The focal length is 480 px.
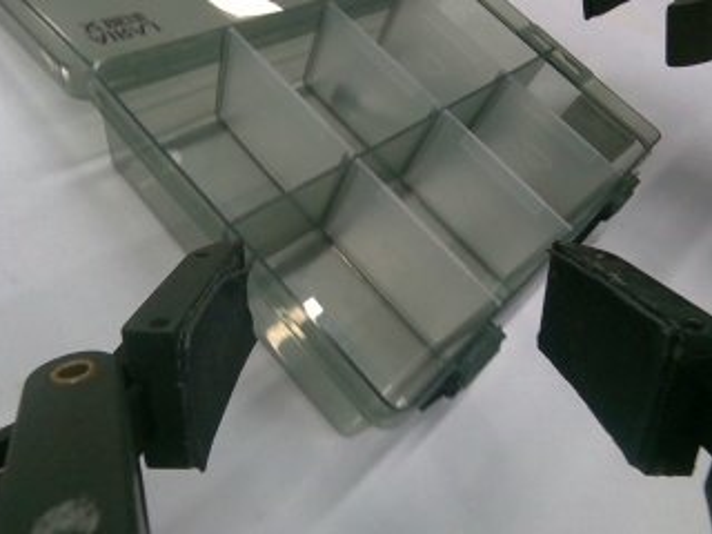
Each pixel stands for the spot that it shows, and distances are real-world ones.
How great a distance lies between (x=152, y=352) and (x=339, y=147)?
0.351 ft

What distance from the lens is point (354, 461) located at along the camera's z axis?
0.147 meters

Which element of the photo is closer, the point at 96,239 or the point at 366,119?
the point at 96,239

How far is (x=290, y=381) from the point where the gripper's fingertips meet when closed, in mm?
61

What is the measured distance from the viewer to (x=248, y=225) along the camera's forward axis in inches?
5.26

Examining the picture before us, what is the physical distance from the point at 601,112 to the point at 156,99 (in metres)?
0.198

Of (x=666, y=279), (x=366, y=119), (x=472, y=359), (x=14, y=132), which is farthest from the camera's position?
(x=666, y=279)

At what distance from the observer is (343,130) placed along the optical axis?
0.216 meters

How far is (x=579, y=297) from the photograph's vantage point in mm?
79

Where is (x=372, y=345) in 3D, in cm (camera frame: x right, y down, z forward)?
(0.6, 2.7, 16.8)

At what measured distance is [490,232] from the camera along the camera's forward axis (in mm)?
191

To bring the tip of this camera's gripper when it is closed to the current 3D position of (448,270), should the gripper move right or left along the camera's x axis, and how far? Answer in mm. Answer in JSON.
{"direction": "right", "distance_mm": 20}

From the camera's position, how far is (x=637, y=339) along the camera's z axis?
6.8 cm

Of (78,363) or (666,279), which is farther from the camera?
(666,279)

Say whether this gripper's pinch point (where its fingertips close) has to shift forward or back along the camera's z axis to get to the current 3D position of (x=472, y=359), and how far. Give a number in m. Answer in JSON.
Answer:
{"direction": "forward", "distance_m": 0.027}

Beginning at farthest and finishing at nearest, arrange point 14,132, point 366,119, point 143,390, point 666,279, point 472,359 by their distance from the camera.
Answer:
point 666,279 → point 366,119 → point 14,132 → point 472,359 → point 143,390

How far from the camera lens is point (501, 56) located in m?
0.245

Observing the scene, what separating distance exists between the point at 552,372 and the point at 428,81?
0.143 m

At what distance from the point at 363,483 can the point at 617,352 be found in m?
0.097

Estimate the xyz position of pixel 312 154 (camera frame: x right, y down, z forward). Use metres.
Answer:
(-0.015, -0.038, 0.165)

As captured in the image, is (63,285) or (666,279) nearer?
(63,285)

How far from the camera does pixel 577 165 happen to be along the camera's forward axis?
0.202 metres

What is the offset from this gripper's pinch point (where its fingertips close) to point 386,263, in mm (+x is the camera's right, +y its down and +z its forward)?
(2, -3, 55)

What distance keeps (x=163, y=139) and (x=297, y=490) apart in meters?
0.132

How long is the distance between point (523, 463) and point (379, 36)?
20.0cm

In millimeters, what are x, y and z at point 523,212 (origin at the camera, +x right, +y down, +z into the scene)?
(61, -20, 176)

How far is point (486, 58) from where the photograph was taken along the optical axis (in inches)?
8.15
